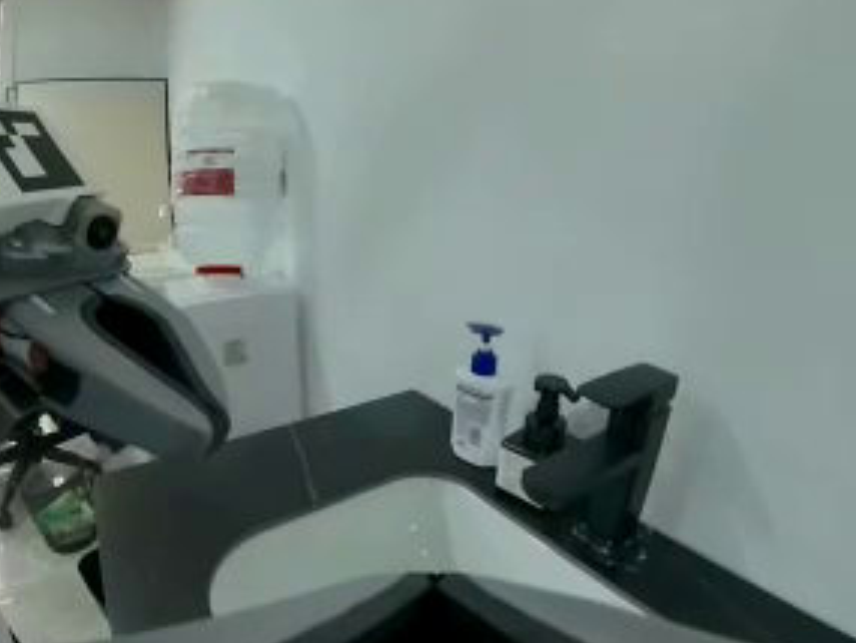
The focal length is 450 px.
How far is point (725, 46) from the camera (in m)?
0.302
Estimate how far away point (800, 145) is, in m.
0.280
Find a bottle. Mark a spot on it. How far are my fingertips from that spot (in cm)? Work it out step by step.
Where the fingertips would meet: pixel (407, 555), depth: about 10.7 cm
Bottle: pixel (482, 392), depth: about 50.8 cm
Ahead = object depth - fingertip depth = 50.8 - 10.7 = 40.1 cm
Right of the fingertips: about 5.9 cm
Down from the fingertips: about 0.4 cm
Distance = sqrt(ahead^2 + right^2 + down^2) = sqrt(40.1^2 + 5.9^2 + 0.4^2) = 40.5 cm
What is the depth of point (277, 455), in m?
0.520
